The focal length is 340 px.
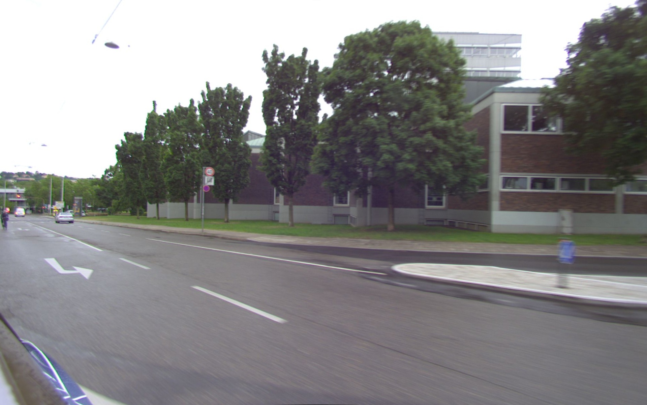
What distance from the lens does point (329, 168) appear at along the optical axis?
19.9 meters

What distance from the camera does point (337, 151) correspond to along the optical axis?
21.4m

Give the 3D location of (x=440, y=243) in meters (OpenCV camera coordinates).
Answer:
(5.57, 1.88, 15.37)

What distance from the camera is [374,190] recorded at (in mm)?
26585

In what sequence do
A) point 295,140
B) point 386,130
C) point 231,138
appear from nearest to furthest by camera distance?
point 386,130, point 295,140, point 231,138

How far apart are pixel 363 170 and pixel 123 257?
16071mm

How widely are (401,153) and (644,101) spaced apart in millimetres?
9282

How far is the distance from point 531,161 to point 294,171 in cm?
1652

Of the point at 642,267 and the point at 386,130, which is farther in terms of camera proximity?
the point at 386,130

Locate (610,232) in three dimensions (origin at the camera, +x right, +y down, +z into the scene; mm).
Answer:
(16739, 1748, 19276)

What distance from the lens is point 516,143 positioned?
19.4 metres

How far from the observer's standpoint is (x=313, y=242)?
16970 mm

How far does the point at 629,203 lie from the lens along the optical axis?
19.2 m

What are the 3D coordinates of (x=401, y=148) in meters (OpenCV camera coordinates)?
(4.20, -2.59, 16.95)

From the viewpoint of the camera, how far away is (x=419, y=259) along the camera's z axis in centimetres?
1088

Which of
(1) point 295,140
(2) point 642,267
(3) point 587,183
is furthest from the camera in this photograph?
(1) point 295,140

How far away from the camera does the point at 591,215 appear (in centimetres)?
1928

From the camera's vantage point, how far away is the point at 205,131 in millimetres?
34191

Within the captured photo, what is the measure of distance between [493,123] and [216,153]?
25203 millimetres

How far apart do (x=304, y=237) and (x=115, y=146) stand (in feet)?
162

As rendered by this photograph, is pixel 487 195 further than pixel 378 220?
No

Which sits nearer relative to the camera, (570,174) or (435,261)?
(435,261)

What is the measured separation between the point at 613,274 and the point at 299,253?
9.12m
